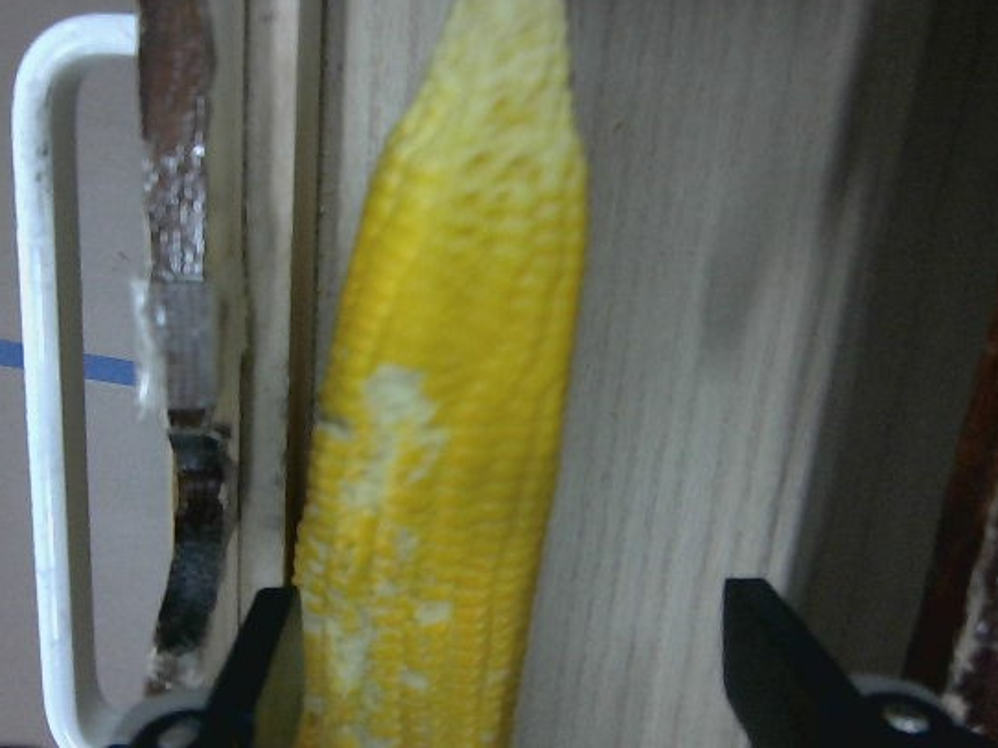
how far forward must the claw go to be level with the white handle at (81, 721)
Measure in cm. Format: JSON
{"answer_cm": 3.8}
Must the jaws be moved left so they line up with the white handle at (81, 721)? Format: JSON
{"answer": true}
